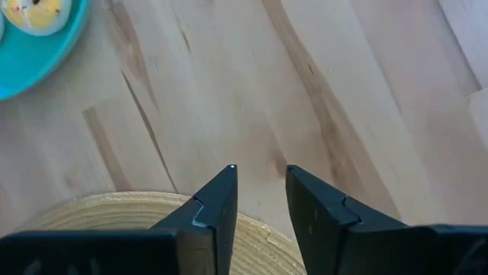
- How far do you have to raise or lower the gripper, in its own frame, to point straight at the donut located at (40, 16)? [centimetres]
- It's 7.4 cm up in the gripper's frame.
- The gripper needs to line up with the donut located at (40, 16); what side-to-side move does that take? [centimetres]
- 15.1 cm left, approximately.
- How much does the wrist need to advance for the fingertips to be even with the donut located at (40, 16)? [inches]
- Roughly 3.7 in ahead of the tips.
